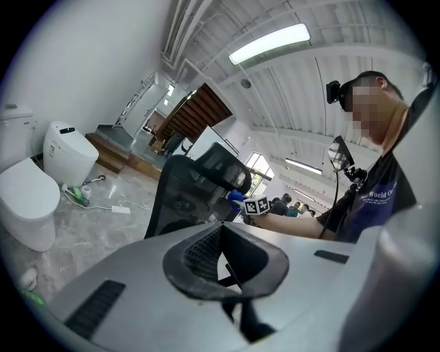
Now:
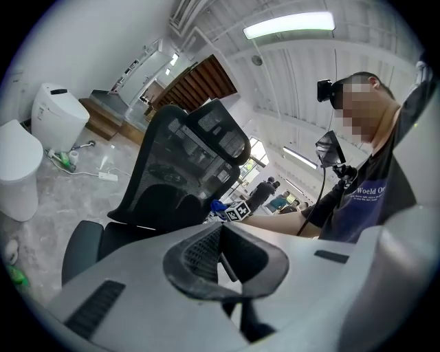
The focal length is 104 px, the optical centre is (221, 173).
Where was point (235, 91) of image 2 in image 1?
[231, 114]
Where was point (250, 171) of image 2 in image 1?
[257, 186]
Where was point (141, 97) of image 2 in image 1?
[144, 127]
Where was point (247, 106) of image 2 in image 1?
[244, 126]
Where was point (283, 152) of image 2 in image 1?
[286, 163]
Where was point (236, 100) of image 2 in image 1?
[232, 122]
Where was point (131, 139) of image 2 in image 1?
[139, 170]
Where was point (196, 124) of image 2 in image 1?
[201, 168]
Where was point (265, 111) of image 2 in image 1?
[262, 127]
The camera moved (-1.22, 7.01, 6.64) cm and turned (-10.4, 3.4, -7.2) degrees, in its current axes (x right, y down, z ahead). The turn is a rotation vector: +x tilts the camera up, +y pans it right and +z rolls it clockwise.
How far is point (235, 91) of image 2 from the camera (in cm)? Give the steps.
In image 1: (231, 114)
Lens distortion: too large to triangulate
Estimated depth ~ 265.3 cm
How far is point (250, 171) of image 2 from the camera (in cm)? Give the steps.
In image 1: (257, 186)
Lens distortion: small
With the camera's turn undone = (257, 186) rotated by (10.4, -3.4, 7.2) degrees = (249, 171)
Disparity in x = 249 - 250 = -1 px, too small to triangulate
Estimated depth ~ 565.6 cm
